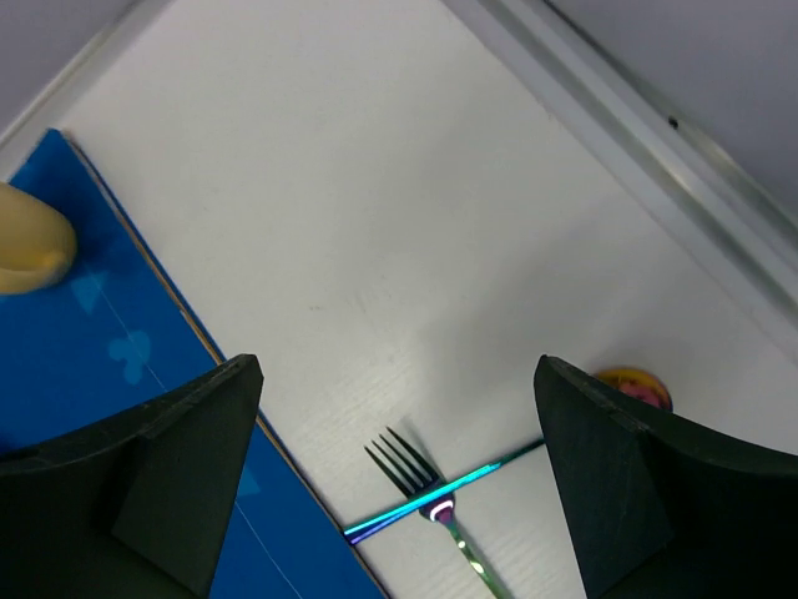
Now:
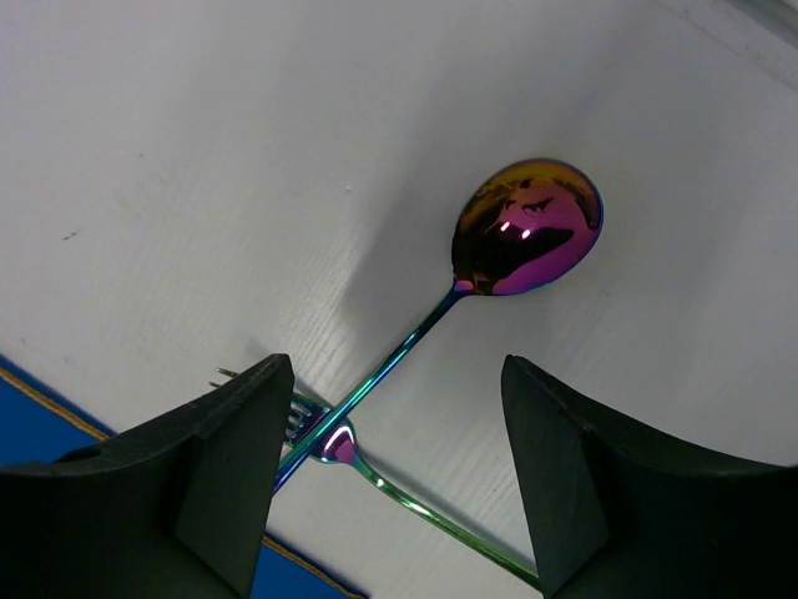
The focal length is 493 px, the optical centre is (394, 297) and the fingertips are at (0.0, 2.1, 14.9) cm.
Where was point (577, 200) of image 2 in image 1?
[658, 402]
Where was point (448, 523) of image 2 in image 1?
[492, 583]
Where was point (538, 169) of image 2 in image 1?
[636, 374]
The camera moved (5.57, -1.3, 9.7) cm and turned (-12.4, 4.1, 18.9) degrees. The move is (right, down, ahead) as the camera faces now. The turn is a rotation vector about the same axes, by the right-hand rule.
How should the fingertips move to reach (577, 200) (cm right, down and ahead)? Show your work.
Same point in image 1: (658, 402)
Lens distortion: small, but there's too little parallax to triangulate reliably
Estimated depth ≈ 14.9 cm
Right of the camera = (x - centre x) × depth / focal length = (577 - 394) × 14.9 / 493 = 5.5 cm
Down from the camera = (y - centre y) × depth / focal length = (200 - 297) × 14.9 / 493 = -2.9 cm
From the fingertips = (right, down, depth) - fingertips = (5.5, -2.9, 14.9) - (0.0, 2.1, 14.9) = (5.5, -5.0, 0.0) cm
Between the fingers? no
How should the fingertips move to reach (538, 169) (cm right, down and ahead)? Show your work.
Same point in image 1: (636, 374)
Lens distortion: small
With the camera's turn undone = (636, 374) rotated by (12.4, -4.1, -18.9) degrees = (590, 193)
Disparity in x = 590 - 538 = 52 px
Pixels from centre = 590 - 394 = 196 px
Depth = (focal length × move right - pixels from centre × move ahead) / disparity = (493 × 5.57 - 196 × 9.7) / 52 = (2746.01 - 1901.2) / 52 = 844.81 / 52 = 16.2 cm
Right of the camera = (x - centre x) × depth / focal length = (538 - 394) × 16.2 / 493 = 4.7 cm
Down from the camera = (y - centre y) × depth / focal length = (169 - 297) × 16.2 / 493 = -4.2 cm
From the fingertips = (right, down, depth) - fingertips = (4.7, -4.2, 16.2) - (0.0, 2.1, 14.9) = (4.7, -6.3, 1.3) cm
Between the fingers? no
